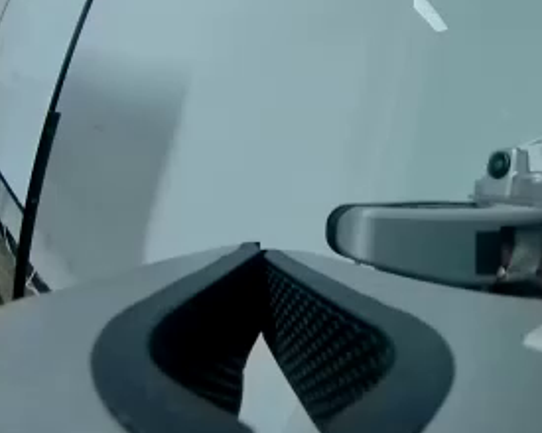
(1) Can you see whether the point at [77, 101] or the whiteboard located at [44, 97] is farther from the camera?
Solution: It's the point at [77, 101].
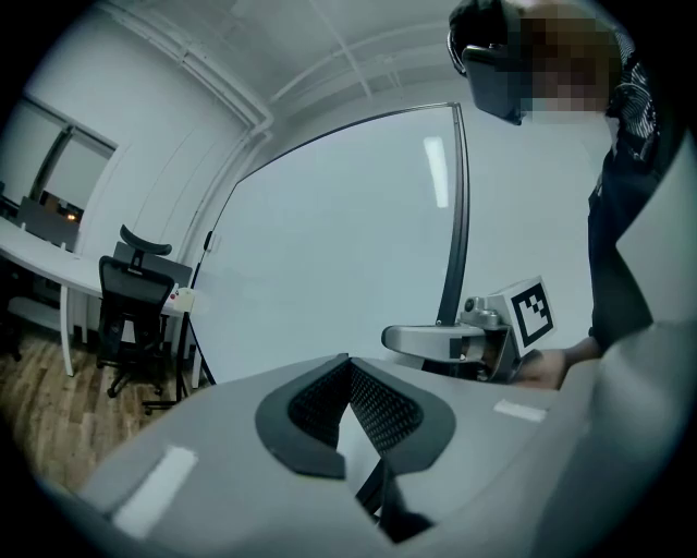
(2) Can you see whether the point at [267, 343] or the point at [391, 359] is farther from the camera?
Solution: It's the point at [267, 343].
